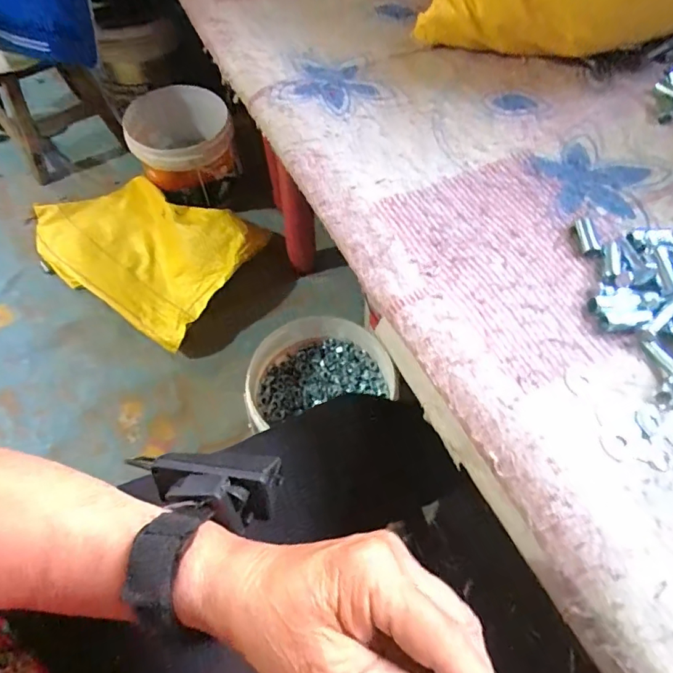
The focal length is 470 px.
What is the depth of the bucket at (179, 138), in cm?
99.0
